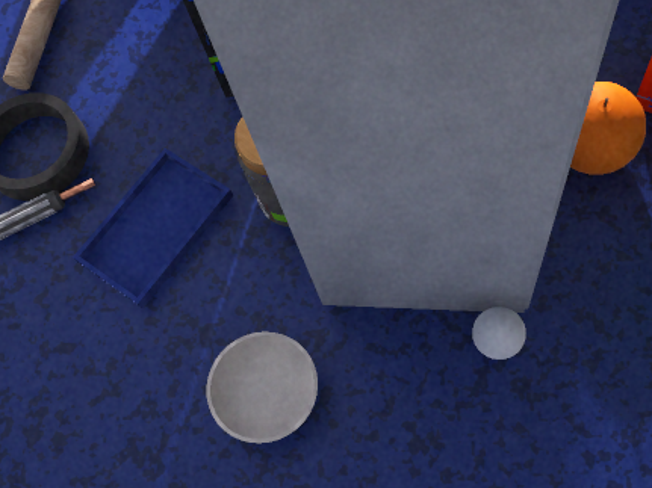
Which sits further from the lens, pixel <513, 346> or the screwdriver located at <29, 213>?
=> screwdriver located at <29, 213>
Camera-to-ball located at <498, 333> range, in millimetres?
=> 627
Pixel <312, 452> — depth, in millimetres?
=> 651
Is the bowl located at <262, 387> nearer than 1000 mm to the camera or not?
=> yes
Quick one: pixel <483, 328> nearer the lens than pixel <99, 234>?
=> yes
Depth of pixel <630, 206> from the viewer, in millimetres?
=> 692
